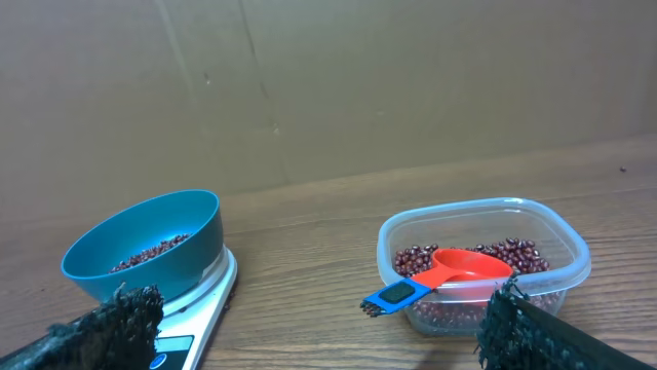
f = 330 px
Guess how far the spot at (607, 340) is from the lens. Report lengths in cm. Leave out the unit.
25.7
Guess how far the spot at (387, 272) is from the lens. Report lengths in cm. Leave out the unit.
27.0
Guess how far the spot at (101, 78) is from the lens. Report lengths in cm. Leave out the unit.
61.4
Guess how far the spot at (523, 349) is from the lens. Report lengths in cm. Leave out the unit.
7.8
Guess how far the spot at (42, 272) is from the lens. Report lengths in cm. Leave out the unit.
54.4
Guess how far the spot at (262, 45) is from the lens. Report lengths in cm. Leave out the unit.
55.4
